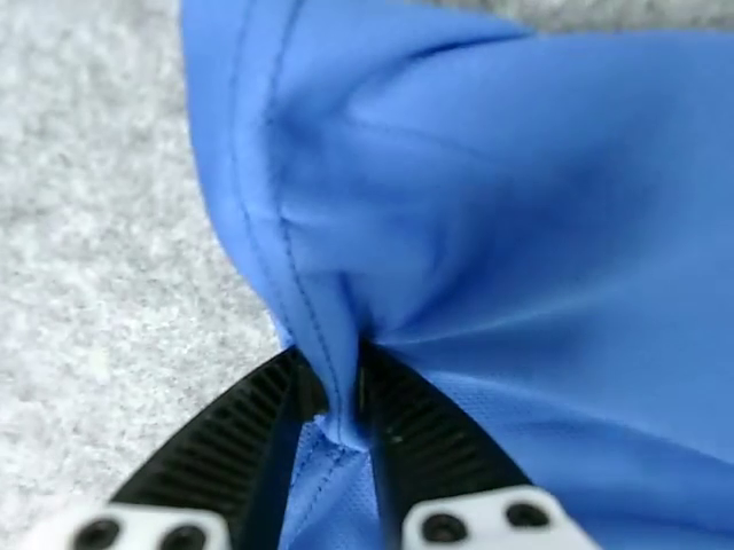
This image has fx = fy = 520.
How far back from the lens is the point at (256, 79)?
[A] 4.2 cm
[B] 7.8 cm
[B]
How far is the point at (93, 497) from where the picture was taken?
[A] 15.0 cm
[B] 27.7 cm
[A]
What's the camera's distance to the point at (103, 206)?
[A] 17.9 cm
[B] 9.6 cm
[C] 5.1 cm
[B]
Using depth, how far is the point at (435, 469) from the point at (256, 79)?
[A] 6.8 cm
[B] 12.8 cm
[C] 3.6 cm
[A]
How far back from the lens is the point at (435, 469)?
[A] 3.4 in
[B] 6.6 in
[A]
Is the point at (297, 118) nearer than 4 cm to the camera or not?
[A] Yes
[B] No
[B]
